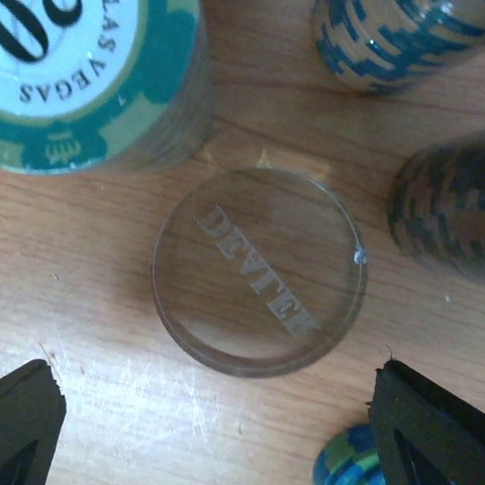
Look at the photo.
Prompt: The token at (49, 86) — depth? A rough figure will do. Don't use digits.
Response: two inches

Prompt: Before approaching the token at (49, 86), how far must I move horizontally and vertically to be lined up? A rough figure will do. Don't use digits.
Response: left one inch / up three inches

